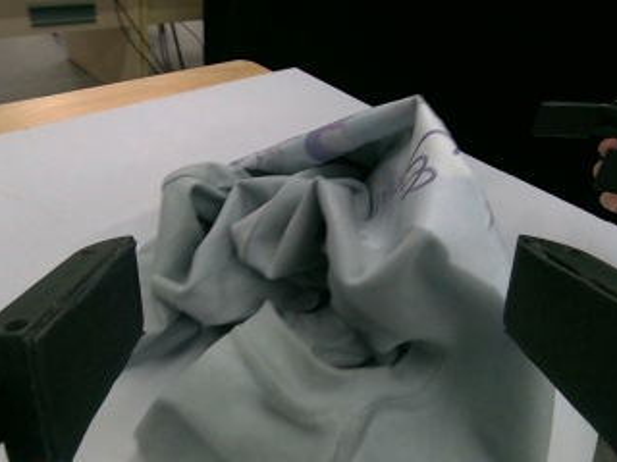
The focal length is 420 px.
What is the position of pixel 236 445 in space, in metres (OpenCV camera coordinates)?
(-0.029, 0.086, 0.165)

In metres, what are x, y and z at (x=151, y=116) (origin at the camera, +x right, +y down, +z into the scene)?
(-0.172, -0.125, 0.445)

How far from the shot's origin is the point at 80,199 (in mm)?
322

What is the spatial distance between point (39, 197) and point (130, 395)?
0.190 m

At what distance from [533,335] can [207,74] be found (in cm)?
60.6

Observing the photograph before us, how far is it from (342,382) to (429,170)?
0.306 ft

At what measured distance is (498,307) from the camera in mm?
150

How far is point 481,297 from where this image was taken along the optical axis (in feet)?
0.493

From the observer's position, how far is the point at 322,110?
55.3 centimetres

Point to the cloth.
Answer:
(324, 289)

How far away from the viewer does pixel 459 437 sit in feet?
0.602

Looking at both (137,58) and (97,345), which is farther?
(137,58)

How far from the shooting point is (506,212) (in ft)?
1.458

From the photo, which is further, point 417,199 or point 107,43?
point 107,43

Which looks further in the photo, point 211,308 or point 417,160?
point 211,308

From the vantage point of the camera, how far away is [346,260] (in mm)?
163

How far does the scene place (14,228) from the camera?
0.932 ft

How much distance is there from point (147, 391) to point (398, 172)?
0.569 ft
